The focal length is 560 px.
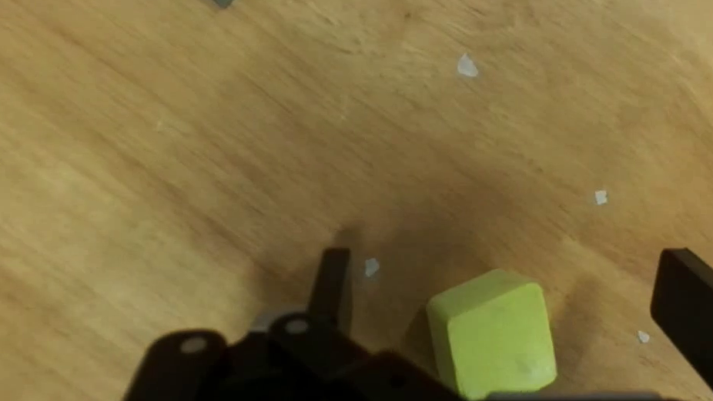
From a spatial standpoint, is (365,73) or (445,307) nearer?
(445,307)

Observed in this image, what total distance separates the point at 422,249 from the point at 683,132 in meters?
0.105

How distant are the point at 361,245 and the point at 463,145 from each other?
0.050 metres

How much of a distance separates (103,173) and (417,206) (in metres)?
0.104

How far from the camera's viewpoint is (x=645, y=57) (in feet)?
0.653

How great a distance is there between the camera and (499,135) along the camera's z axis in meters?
0.197

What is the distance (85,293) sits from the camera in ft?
0.624

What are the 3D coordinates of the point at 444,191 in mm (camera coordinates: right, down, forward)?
(31, -3, 196)

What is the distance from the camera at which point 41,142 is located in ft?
0.632

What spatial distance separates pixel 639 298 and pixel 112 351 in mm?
181

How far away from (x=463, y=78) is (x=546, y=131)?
3.5cm

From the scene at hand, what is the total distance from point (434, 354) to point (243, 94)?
11.0 cm

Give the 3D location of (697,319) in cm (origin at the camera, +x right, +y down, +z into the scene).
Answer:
(8.4, 2.9, 13.2)

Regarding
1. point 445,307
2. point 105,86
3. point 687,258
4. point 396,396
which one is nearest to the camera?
point 396,396

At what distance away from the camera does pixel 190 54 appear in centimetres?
19.5

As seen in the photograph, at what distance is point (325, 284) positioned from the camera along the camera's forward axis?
13.4 centimetres

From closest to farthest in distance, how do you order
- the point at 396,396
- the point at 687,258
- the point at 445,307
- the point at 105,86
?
the point at 396,396 → the point at 687,258 → the point at 445,307 → the point at 105,86

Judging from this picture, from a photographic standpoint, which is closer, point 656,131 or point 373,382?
point 373,382

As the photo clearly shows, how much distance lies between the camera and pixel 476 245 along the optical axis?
0.194 m

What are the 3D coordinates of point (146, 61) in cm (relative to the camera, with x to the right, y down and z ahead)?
(-6.8, -4.6, 19.5)

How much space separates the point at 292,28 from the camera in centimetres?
19.7

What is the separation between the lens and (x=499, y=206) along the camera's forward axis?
0.195 m
